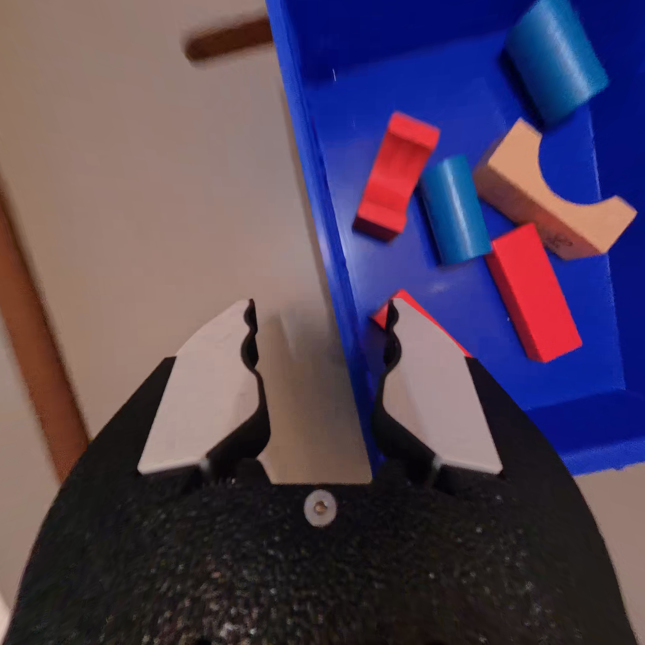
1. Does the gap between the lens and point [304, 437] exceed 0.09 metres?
yep
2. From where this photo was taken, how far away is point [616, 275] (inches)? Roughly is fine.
Approximately 7 inches.
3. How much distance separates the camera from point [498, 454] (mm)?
Point [498, 454] sits about 61 millimetres away.
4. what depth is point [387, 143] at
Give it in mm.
Roughly 165 millimetres.
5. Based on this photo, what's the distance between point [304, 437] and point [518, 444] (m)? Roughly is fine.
roughly 0.17 metres
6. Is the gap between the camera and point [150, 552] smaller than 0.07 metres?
yep
